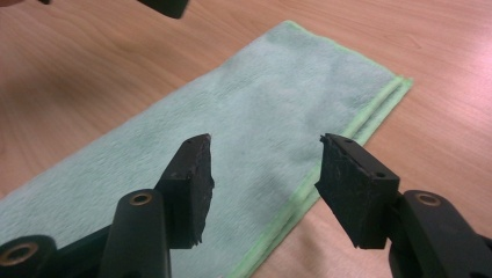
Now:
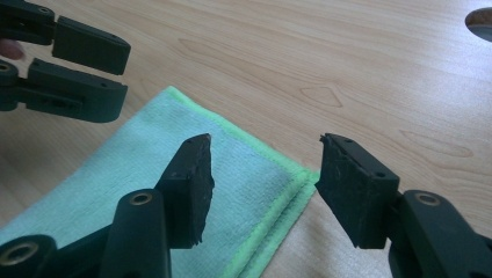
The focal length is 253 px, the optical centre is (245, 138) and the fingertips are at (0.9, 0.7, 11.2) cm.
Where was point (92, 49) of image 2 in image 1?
out of view
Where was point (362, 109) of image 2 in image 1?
[438, 50]
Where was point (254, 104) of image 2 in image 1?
[349, 42]
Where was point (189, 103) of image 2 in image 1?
[305, 31]
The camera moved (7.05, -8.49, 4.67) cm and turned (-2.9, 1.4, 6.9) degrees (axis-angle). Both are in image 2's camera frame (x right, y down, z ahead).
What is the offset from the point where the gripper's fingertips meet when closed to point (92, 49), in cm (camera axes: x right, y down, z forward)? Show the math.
In image 1: out of view, so can't triangulate
Depth by eye ≈ 15.6 cm
Right of the camera ≈ -9.6 cm
Down from the camera ≈ -5.6 cm
Offset = (right, down, depth) − fingertips = (-9.6, -5.6, 15.6) − (0.9, 0.7, 11.2) = (-10.5, -6.3, 4.4) cm
Between the fingers? no
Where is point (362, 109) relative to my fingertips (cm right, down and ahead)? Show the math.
In image 1: (438, 50)
Lens distortion: small
Without the rotation = (438, 50) rotated by (2.9, -1.4, -6.9) degrees = (420, 15)
Disparity in y = 15 − 109 = -94 px
Pixels from centre = 15 − 138 = -123 px
Depth = (focal length × move down − pixels from centre × move ahead) ÷ disparity = (253 × (-8.49) − (-123) × 4.67) ÷ (-94) = (-2147.97 − (-574.41)) ÷ (-94) = -1573.56 ÷ (-94) = 16.7 cm
Right of the camera = (x − centre x) × depth ÷ focal length = (362 − 245) × 16.7 ÷ 253 = 7.7 cm
Down from the camera = (y − centre y) × depth ÷ focal length = (109 − 138) × 16.7 ÷ 253 = -1.9 cm
Offset = (right, down, depth) − fingertips = (7.7, -1.9, 16.7) − (0.9, 0.7, 11.2) = (6.8, -2.6, 5.5) cm
Between the fingers? no
